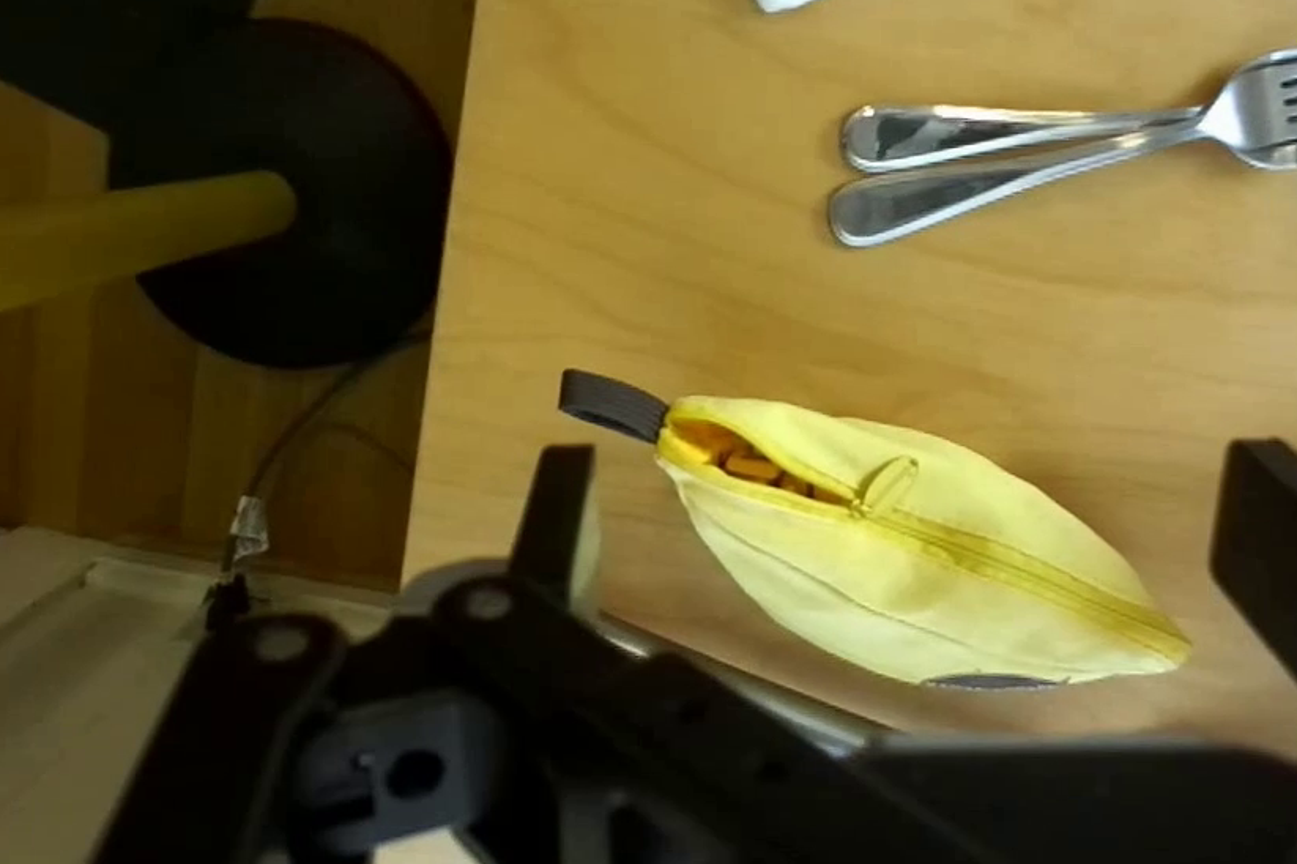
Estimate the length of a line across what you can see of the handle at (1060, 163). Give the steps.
Real size ≈ 13.3 cm
Opposite edges: (829, 221), (1199, 129)
Apparent size = sqrt((1199 - 829)^2 + (221 - 129)^2) = 381 px
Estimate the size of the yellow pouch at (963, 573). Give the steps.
Real size ≈ 19.2 cm
Opposite edges: (669, 475), (1186, 648)
Apparent size = sqrt((1186 - 669)^2 + (648 - 475)^2) = 545 px
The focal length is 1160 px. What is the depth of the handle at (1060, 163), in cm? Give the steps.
Depth = focal length * real size / apparent size = 1160 * 13.3 / 381 = 40.5 cm
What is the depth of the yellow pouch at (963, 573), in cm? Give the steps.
Depth = focal length * real size / apparent size = 1160 * 19.2 / 545 = 40.9 cm
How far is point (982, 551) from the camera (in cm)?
39.8
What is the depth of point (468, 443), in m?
0.449
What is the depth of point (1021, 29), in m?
0.411
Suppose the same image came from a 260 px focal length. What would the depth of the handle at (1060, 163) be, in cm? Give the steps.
Depth = focal length * real size / apparent size = 260 * 13.3 / 381 = 9.1 cm
